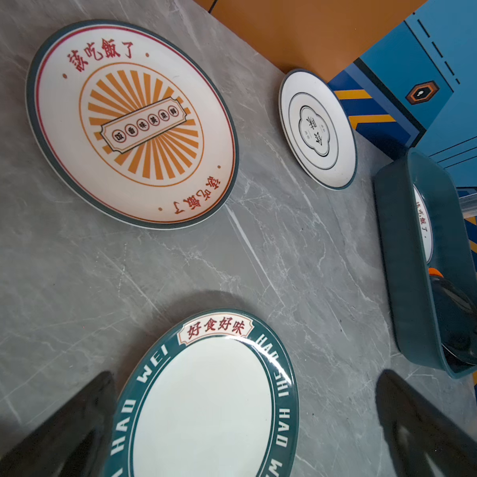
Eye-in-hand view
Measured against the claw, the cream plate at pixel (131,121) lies left.
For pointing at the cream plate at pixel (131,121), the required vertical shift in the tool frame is up.
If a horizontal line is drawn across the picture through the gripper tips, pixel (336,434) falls below it.
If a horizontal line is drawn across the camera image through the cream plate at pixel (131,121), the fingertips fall below it.
